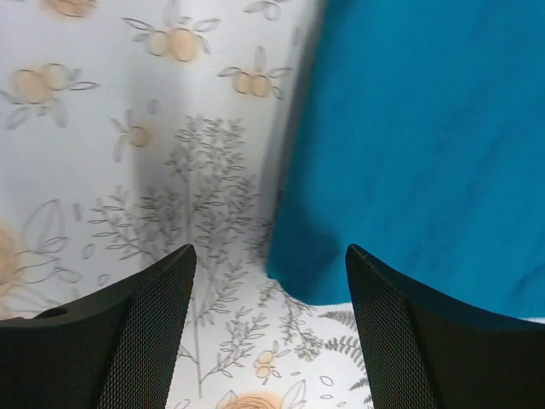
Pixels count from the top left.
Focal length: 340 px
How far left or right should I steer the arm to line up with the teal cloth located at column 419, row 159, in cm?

Right 7.6 cm

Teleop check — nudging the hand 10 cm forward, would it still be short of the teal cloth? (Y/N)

N

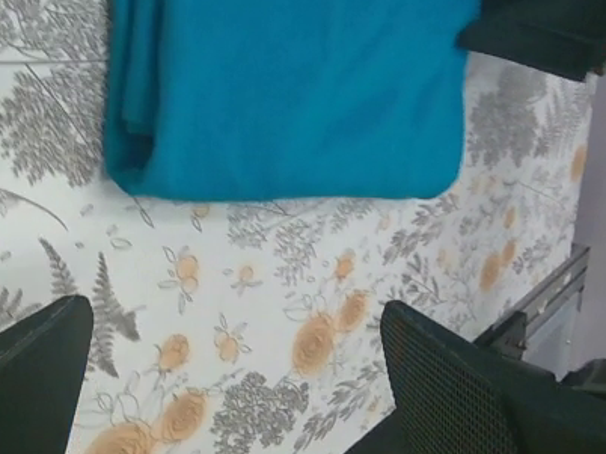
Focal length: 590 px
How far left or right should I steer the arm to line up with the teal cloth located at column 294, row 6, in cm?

Right 2.7 cm

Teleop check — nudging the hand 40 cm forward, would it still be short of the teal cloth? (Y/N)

N

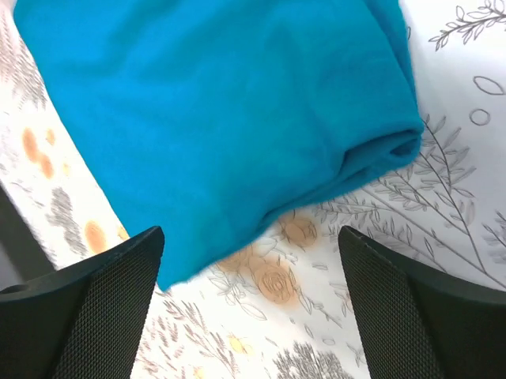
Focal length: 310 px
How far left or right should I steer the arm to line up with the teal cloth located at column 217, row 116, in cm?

Left 1.8 cm

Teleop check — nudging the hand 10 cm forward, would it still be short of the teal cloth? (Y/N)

N

